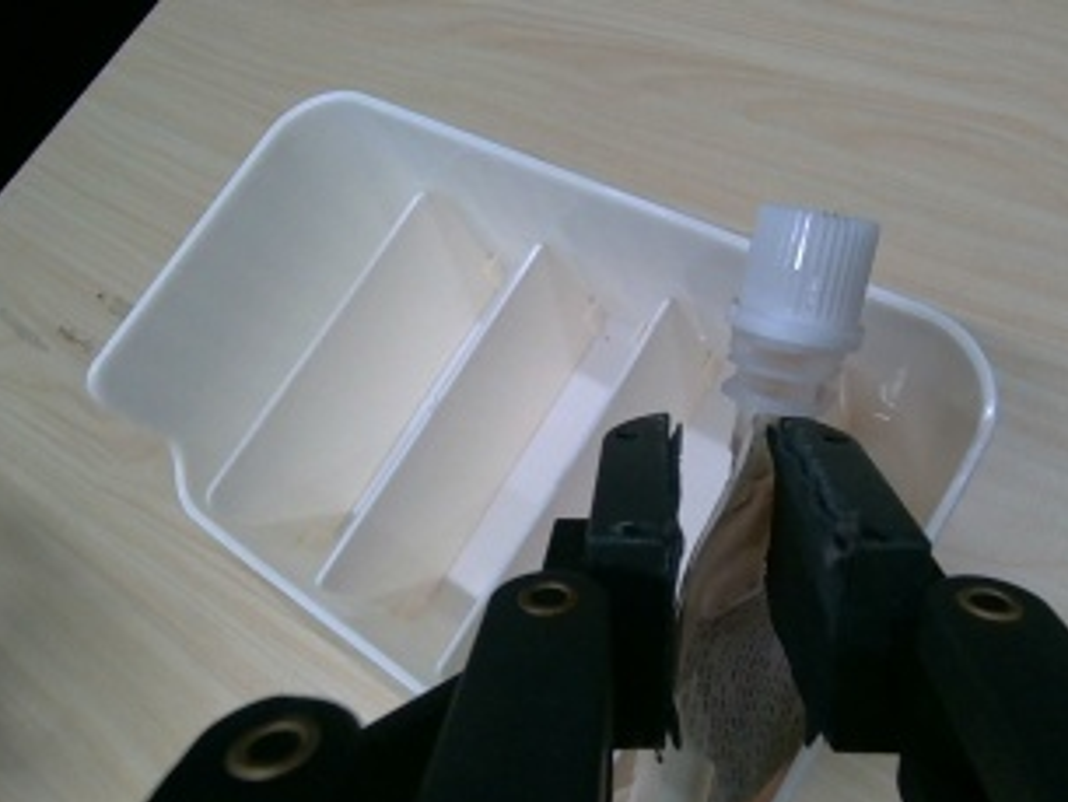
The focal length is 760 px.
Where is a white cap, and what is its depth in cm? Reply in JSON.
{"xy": [810, 260], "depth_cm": 10.1}
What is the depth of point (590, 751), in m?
0.05
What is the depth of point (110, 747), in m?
0.29
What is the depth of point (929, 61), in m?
0.30
